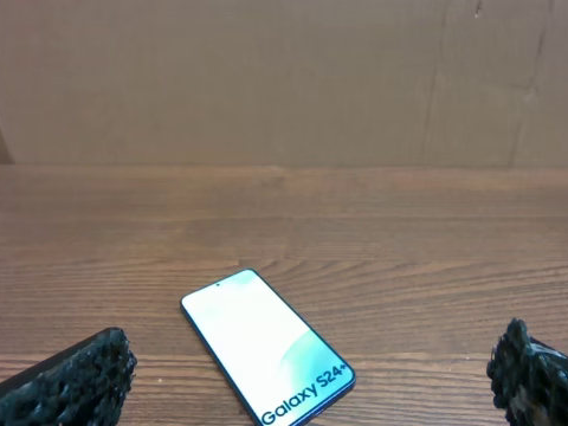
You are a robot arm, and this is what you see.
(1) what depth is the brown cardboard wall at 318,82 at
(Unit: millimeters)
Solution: It's 558 mm away.
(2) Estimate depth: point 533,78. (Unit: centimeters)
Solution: 52.7 cm from the camera.
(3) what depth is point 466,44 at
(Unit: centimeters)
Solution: Depth: 51.4 cm.
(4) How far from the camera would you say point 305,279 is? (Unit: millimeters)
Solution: It's 373 mm away.
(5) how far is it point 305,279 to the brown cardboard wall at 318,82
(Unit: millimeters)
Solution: Roughly 317 mm in a straight line.
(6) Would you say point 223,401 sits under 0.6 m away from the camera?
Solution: Yes.
